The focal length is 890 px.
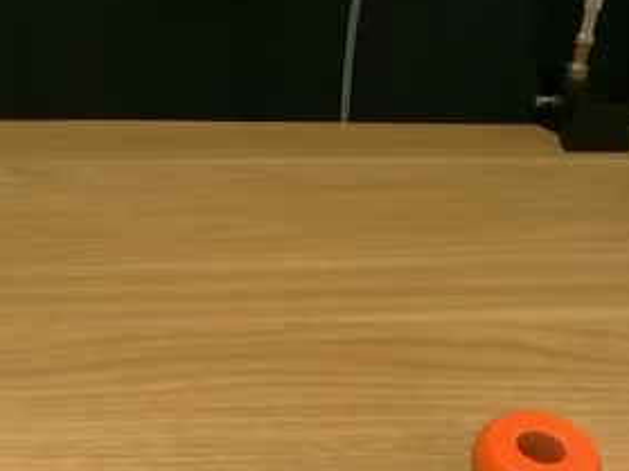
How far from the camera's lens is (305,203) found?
0.509m

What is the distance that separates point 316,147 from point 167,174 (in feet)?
0.344

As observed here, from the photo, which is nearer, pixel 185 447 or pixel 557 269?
pixel 185 447

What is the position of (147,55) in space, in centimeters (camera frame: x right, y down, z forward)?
(-13.0, -14.0, 68.2)

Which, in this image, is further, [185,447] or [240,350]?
[240,350]

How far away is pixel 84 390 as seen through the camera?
1.133 ft

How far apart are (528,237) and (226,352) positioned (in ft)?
0.648

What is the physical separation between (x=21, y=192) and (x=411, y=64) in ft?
1.127

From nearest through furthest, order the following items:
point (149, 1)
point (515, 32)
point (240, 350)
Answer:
point (240, 350) < point (149, 1) < point (515, 32)

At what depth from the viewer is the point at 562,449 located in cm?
31.3

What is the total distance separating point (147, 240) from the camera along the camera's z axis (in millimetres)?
458

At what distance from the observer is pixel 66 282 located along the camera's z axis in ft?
1.362

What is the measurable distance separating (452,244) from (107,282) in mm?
182

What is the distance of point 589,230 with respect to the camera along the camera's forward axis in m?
0.505

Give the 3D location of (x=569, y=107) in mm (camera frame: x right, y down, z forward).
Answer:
(166, -84, 605)

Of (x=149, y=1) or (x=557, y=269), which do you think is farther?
(x=149, y=1)

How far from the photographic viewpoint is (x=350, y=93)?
2.347 ft

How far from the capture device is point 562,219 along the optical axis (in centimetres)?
51.4

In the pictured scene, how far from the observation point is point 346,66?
69.9 cm

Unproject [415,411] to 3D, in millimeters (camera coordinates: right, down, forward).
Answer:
(39, 70, 353)

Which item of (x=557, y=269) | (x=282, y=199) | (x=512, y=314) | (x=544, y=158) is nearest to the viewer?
(x=512, y=314)

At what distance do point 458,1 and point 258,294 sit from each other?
36.8 cm

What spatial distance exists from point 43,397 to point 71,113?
40.0 centimetres
